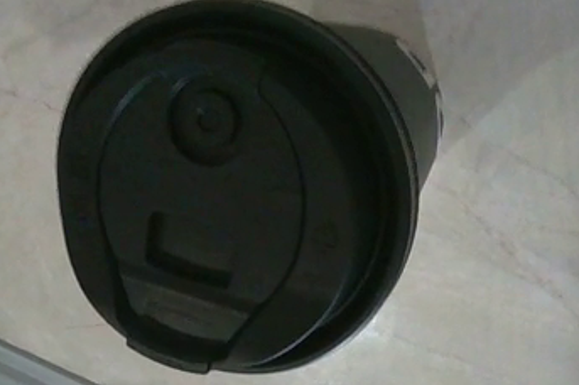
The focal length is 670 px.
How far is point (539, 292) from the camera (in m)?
0.239
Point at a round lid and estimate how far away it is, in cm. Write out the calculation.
Position in the image: (237, 178)
Edges: (236, 0), (236, 370)
Span in pixels = 370 - 0 = 370 px
True span ≈ 7.9 cm
Depth = focal length · true span / span in pixels = 670 · 7.9 / 370 = 14.3 cm
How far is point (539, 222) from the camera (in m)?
0.230
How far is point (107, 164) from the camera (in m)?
0.149
